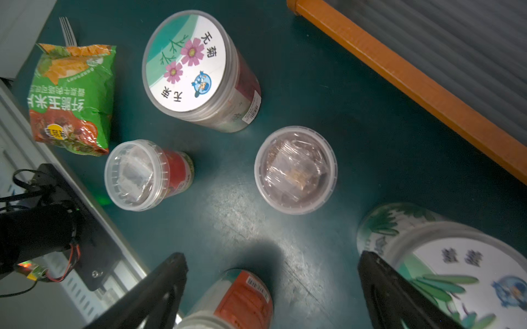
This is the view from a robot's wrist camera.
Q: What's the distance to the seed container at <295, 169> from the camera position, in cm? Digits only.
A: 15.9
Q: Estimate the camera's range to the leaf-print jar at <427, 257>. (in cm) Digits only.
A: 11.3
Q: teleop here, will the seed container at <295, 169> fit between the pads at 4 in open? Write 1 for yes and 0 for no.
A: 1
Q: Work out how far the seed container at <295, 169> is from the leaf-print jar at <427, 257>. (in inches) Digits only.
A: 3.9
